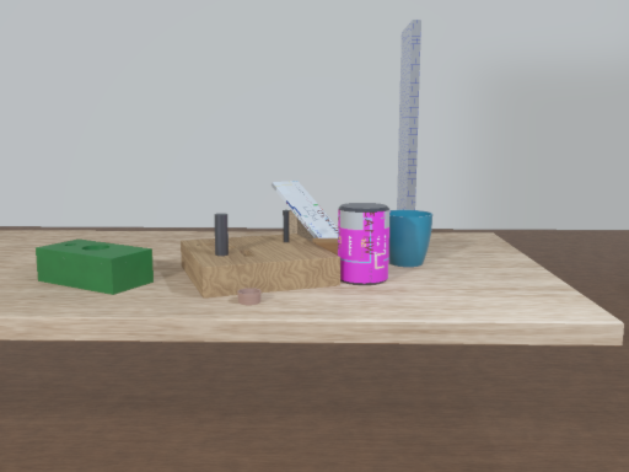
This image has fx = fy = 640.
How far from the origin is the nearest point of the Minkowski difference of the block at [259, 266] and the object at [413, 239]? 4.6 inches.
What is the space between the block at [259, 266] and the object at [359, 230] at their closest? 0.3 inches.
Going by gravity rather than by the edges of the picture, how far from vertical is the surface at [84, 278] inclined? 0 degrees.
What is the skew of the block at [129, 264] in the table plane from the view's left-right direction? 29 degrees.
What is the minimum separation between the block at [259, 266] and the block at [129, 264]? 2.1 inches.
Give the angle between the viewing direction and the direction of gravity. 80 degrees.
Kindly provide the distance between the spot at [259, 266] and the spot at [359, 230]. 5.8 inches.
